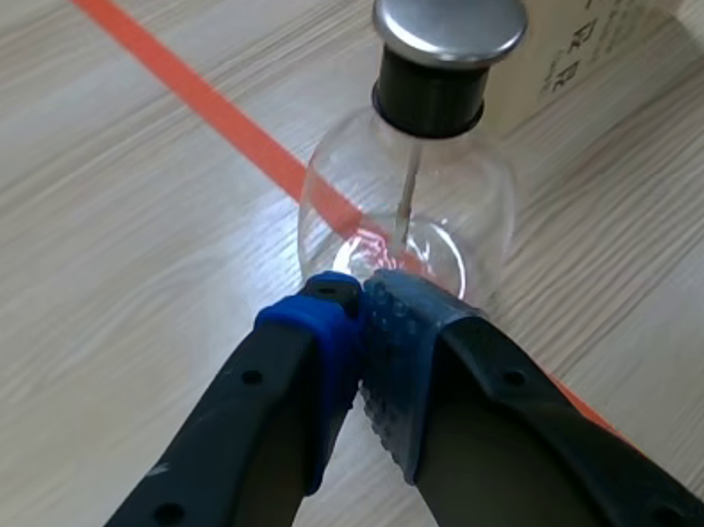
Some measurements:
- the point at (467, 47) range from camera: 0.218 meters.
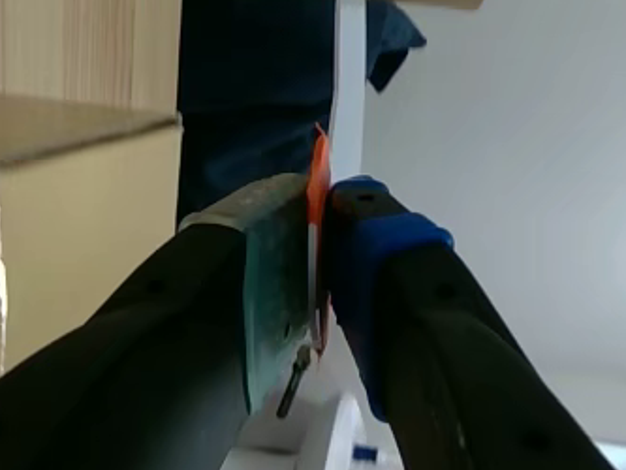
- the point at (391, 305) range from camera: 0.097 meters.
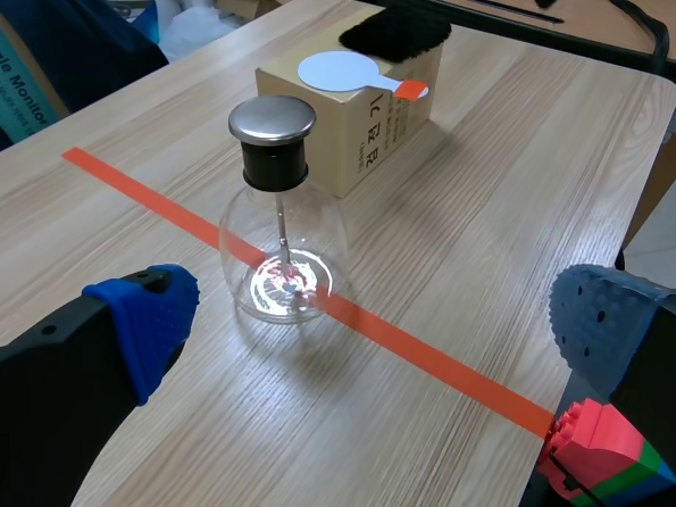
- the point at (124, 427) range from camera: 0.290 meters.
